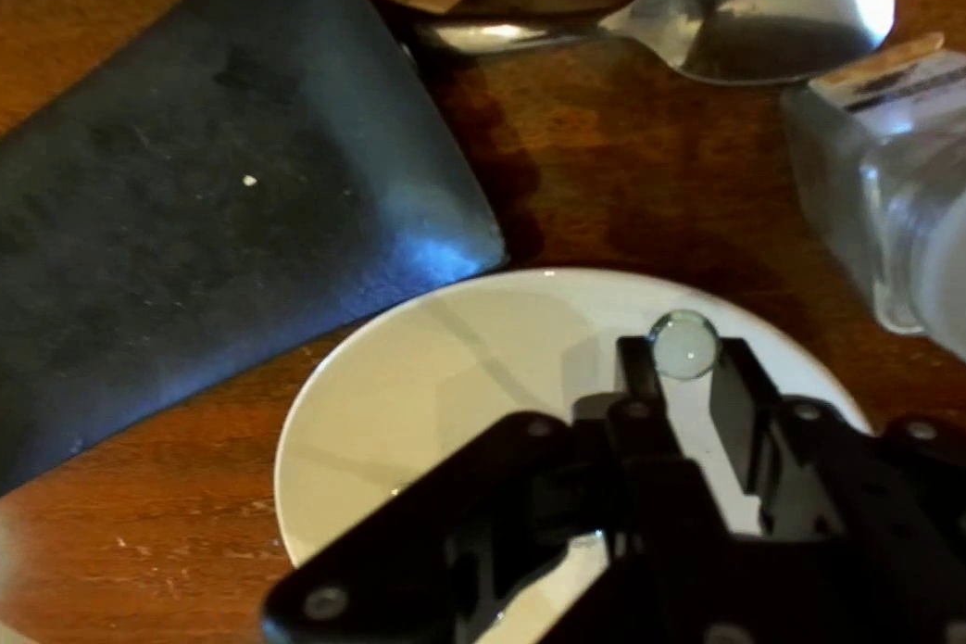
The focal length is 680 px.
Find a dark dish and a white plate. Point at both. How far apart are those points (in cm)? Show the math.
Dark dish: pixel (188, 218), depth ≈ 21.7 cm
White plate: pixel (439, 302), depth ≈ 20.6 cm
Offset across the image ≈ 8.6 cm
Depth offset = 21.7 − 20.6 = 1.1 cm
Total distance = √(offset across the image² + depth offset²) = √(8.6² + 1.1²) = 8.7 cm
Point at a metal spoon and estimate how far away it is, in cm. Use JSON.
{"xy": [744, 24], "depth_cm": 16.9}
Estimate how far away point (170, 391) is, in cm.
25.1
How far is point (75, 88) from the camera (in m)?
0.205
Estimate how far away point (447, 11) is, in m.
0.187
